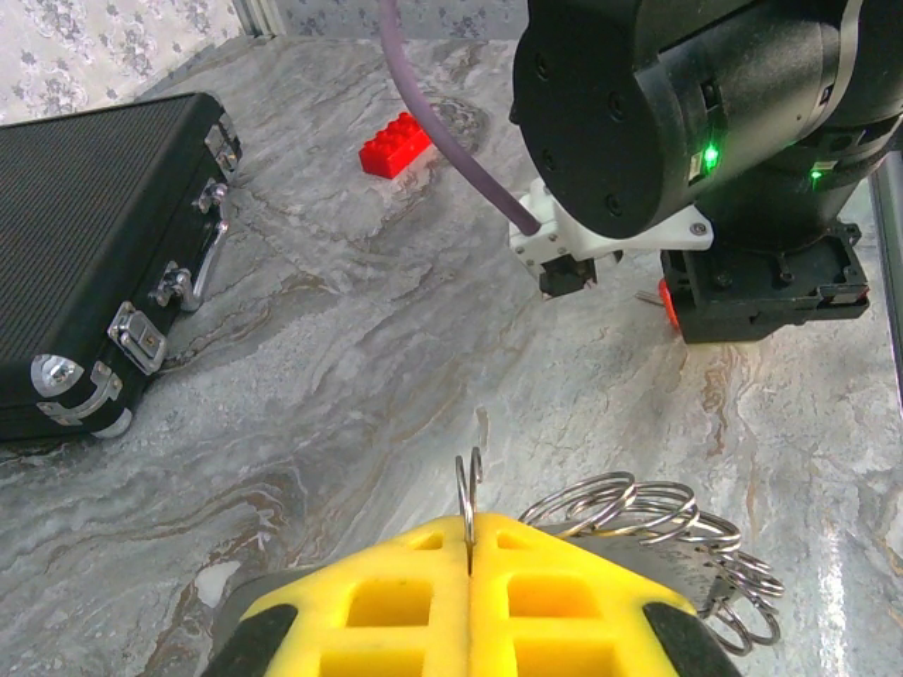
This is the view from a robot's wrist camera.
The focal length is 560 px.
Does reaching the red block at column 392, row 148 mean moving the hand left or right? Looks like left.
If we only count the gripper's forward direction, how far is the red block at column 392, row 148 from the fingertips? A rough figure will do. Close to 40 cm.
wrist cam: the red block at column 392, row 148 above or below the jaws' center line, how far
A rough figure will do. Move 2 cm up.
